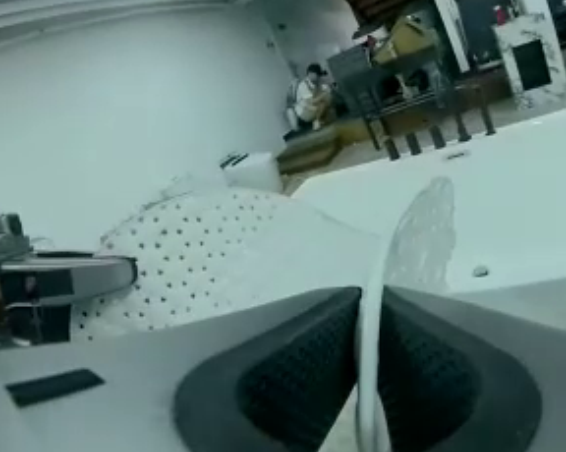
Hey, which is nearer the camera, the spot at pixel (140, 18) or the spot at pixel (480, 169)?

the spot at pixel (480, 169)

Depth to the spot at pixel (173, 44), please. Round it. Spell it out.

eleven feet

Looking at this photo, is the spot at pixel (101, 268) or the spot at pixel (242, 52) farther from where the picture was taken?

the spot at pixel (242, 52)

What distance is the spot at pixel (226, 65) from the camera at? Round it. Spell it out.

thirteen feet

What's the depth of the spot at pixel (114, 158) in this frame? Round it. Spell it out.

nine feet

